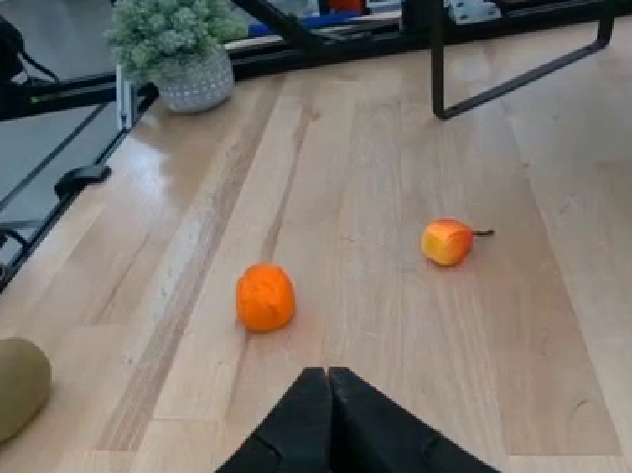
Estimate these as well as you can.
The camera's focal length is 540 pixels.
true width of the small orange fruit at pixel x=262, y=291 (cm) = 3.5
